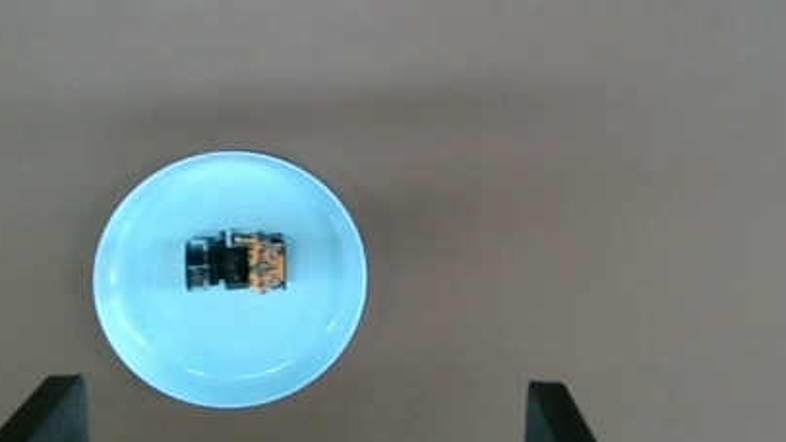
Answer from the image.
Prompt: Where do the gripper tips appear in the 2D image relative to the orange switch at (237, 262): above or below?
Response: The gripper tips appear below the orange switch at (237, 262) in the 2D image.

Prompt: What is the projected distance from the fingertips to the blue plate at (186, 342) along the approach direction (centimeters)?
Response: Around 35.5 cm forward.

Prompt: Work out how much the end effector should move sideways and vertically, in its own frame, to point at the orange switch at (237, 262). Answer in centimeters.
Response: It's 7.0 cm left and 6.9 cm down in the gripper's frame.

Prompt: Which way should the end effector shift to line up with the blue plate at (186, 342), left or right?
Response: Left!

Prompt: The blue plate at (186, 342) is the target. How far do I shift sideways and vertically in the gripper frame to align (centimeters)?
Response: The alignment correction needed for the blue plate at (186, 342) in the gripper frame is 11.1 cm left and 13.5 cm down.

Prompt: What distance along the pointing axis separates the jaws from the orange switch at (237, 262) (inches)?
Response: About 13.1 in.

